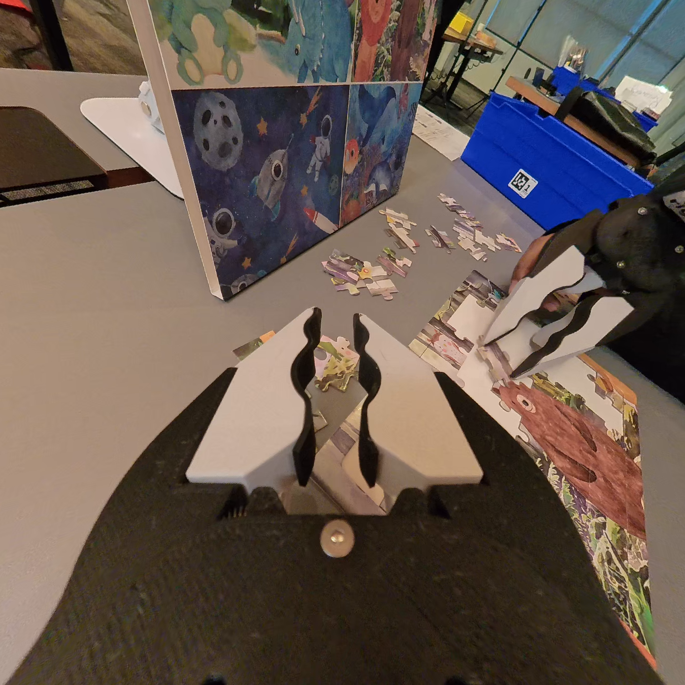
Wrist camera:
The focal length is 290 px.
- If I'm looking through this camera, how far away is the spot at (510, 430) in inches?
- 8.7in
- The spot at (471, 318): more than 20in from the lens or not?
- Nope
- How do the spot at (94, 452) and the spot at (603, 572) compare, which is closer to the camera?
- The spot at (94, 452)
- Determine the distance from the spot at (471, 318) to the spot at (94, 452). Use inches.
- 11.7in
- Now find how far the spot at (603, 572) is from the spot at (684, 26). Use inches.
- 293.2in
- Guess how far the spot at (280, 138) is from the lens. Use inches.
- 7.1in
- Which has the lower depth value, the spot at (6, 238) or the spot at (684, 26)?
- The spot at (6, 238)
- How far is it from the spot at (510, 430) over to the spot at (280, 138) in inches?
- 10.3in
